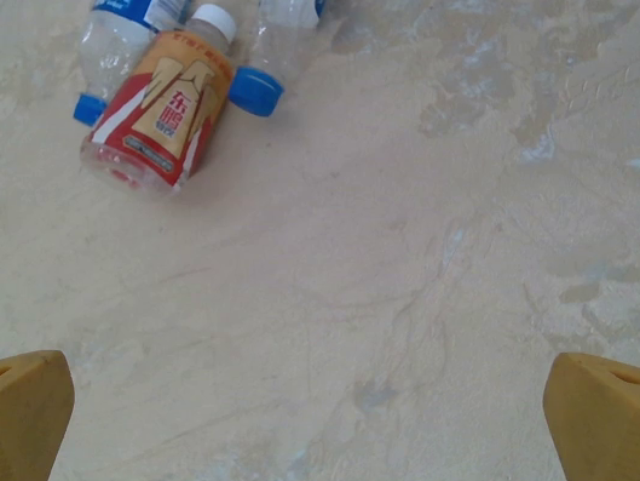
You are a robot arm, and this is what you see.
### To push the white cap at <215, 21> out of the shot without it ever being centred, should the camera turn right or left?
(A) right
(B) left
(A) right

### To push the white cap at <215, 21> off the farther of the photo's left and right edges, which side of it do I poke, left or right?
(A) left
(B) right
(A) left

